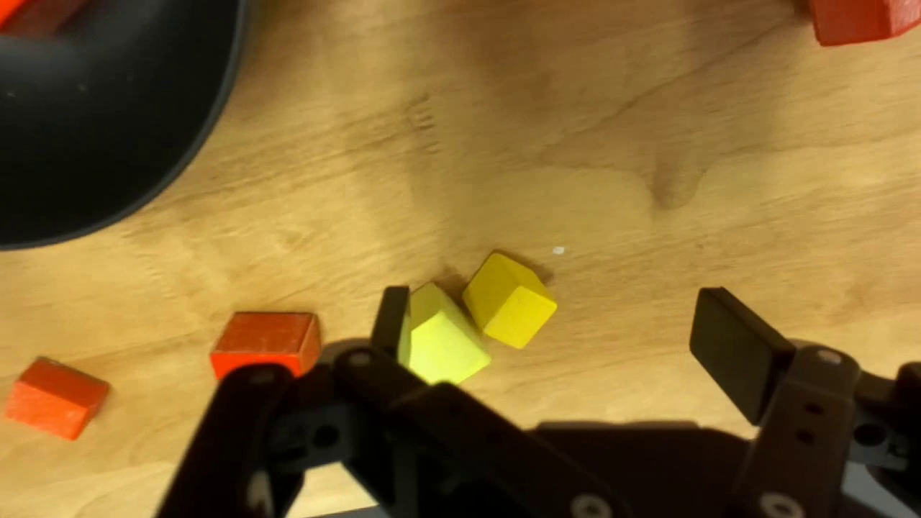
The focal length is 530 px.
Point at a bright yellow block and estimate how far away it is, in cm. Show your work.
Position in the image: (509, 303)
Edges: (474, 276), (541, 326)
Size in the image = √((541 - 474)² + (326 - 276)²) = 84 px
True size ≈ 3.5 cm
Depth = focal length × true size / size in the image = 530 × 3.5 / 84 = 22.1 cm
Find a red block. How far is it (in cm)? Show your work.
Position in the image: (267, 337)
Edges: (214, 347), (320, 342)
Size in the image = √((320 - 214)² + (347 - 342)²) = 106 px
True size ≈ 4.3 cm
Depth = focal length × true size / size in the image = 530 × 4.3 / 106 = 21.5 cm
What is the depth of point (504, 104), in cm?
19.0
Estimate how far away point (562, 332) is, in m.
0.246
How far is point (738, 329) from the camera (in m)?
0.136
